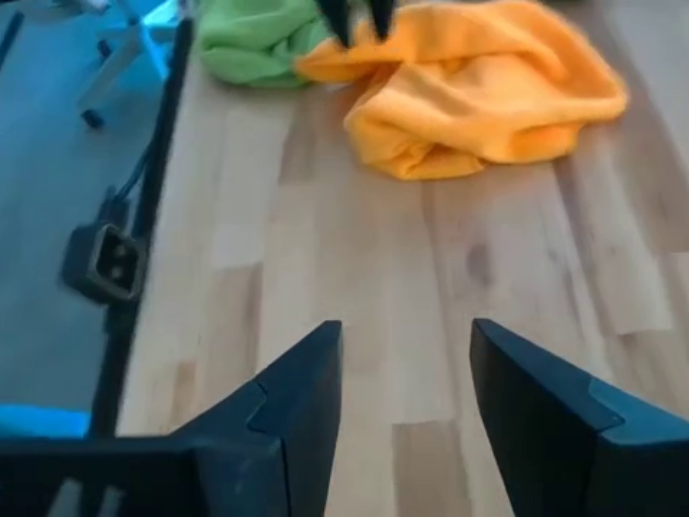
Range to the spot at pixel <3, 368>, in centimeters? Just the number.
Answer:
138.5
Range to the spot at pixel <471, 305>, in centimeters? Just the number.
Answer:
30.7
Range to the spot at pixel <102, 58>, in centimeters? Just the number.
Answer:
207.1
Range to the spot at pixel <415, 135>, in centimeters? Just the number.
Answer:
34.3
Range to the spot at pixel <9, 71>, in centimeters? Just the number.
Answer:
216.8
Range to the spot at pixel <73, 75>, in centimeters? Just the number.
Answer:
204.6
